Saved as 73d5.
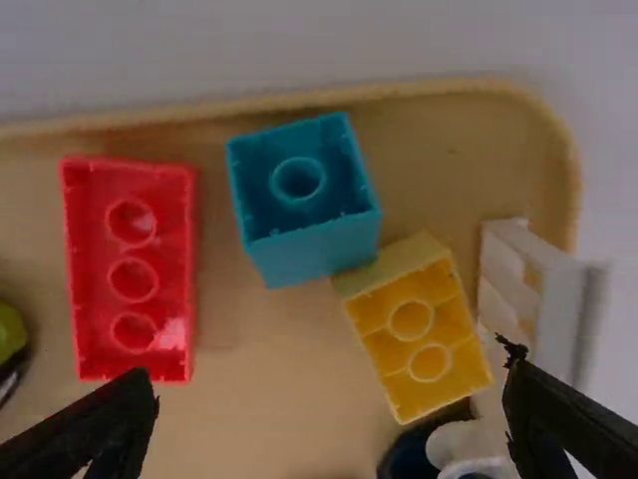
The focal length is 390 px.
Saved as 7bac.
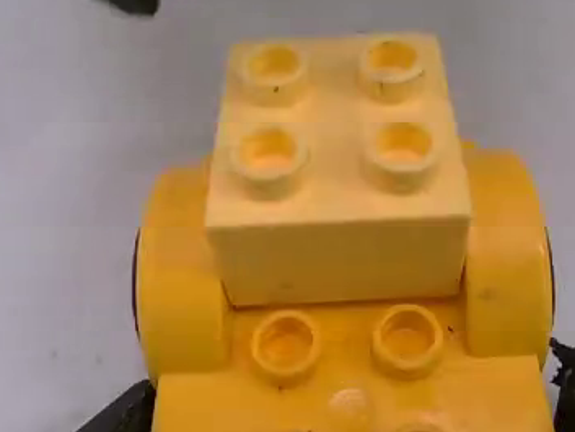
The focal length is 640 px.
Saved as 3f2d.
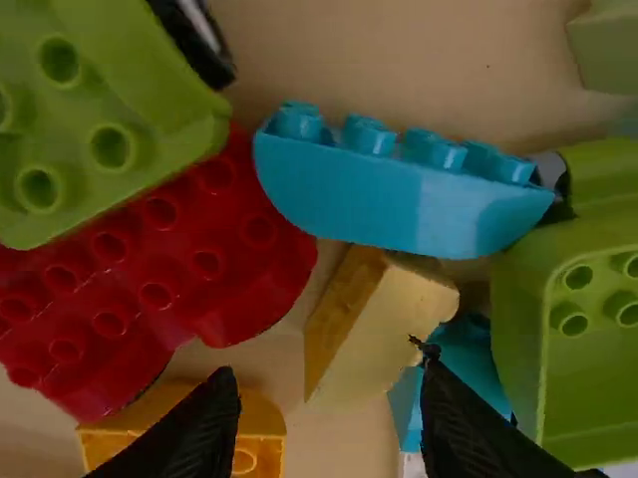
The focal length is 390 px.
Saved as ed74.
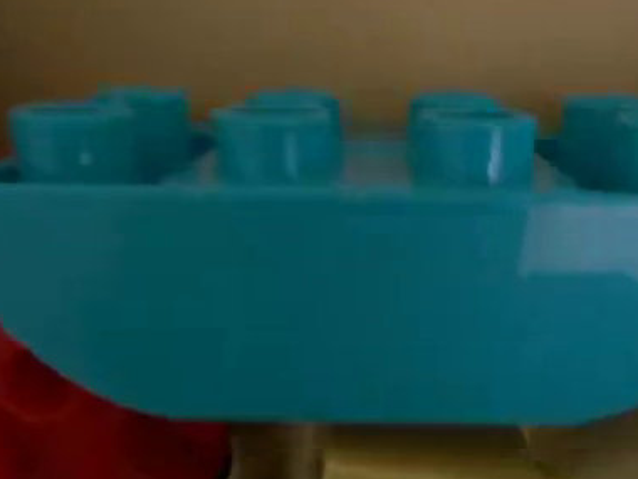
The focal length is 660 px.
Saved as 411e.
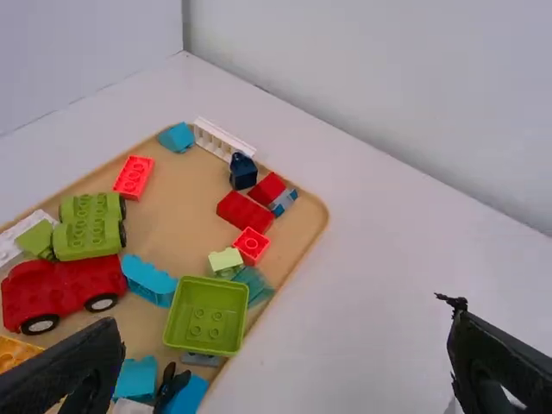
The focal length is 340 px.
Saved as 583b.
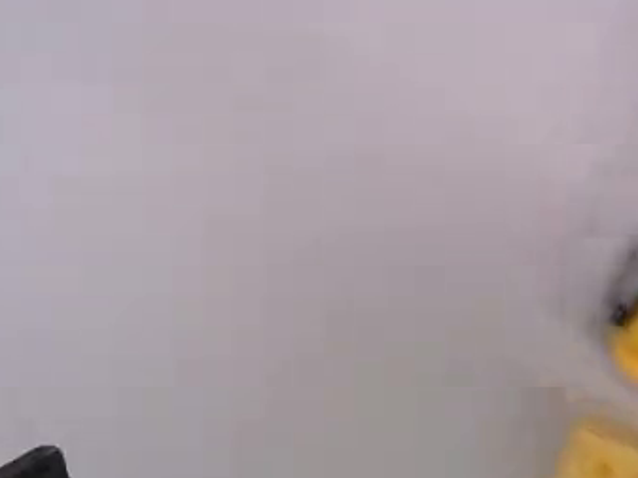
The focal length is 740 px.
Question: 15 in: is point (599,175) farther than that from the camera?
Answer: No

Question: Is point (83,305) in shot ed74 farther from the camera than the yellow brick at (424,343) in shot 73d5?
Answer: No

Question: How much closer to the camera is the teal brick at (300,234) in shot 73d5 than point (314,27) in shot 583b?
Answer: 5.4 in

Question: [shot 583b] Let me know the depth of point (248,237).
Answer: 9.4 in

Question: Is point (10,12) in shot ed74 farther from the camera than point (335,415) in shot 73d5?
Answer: No

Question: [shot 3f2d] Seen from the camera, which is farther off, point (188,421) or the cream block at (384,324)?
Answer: The cream block at (384,324)

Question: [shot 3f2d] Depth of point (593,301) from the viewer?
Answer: 4.2 in

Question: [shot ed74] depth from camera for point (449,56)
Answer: 2.9 in

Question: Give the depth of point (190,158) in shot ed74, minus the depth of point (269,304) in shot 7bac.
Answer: -0.9 in

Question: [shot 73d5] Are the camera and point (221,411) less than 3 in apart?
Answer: No

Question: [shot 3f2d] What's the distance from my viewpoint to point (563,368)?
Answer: 4.3 in

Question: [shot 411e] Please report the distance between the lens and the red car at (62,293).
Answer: 11.5 in

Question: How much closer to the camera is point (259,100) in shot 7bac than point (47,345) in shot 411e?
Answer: 8.0 in

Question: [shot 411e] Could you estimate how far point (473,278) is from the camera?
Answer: 17.1 in

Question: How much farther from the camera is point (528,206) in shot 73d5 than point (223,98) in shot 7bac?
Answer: 1.6 in

